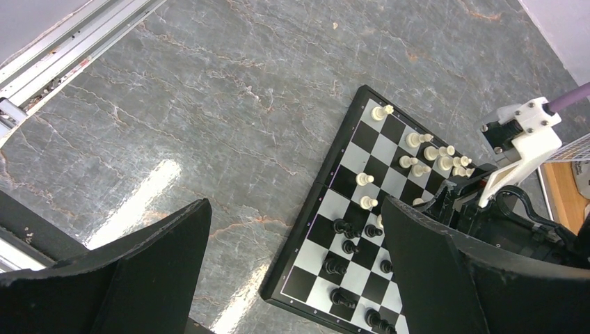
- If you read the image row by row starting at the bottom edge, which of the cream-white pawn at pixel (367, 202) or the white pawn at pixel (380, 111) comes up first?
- The cream-white pawn.
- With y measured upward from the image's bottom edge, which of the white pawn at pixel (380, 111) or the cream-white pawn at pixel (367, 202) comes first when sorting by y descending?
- The white pawn.
